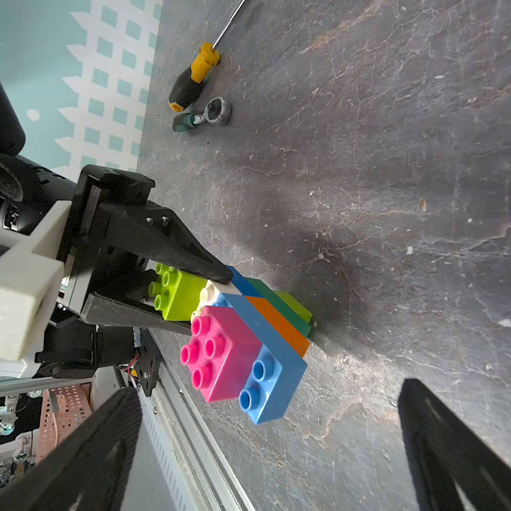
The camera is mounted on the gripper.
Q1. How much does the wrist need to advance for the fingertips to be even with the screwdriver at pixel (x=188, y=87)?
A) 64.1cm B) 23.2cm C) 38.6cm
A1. C

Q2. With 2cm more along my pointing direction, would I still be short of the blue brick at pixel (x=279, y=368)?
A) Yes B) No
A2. A

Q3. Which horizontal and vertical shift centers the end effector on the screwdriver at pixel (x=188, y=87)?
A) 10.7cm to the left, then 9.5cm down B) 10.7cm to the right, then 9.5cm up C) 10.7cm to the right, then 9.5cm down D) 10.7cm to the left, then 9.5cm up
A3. D

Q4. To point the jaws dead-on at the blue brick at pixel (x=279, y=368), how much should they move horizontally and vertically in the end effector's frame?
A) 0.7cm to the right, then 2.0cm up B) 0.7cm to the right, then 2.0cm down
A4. B

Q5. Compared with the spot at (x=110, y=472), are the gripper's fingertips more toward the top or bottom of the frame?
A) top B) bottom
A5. A

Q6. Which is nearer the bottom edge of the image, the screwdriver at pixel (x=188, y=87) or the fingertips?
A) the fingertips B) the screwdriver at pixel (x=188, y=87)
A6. A

